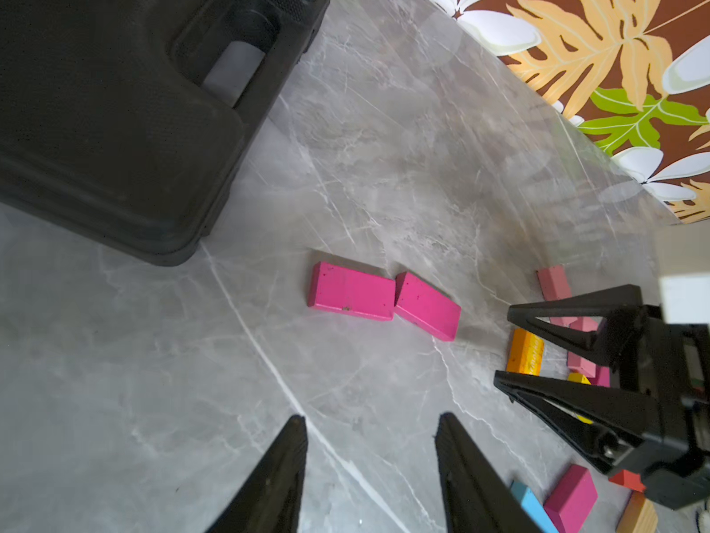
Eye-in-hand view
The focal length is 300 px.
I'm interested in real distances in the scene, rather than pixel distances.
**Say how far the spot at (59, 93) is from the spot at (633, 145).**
72.1 cm

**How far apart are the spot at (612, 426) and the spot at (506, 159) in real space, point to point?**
28.0 cm

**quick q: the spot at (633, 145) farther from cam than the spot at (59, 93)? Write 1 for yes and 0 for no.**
1

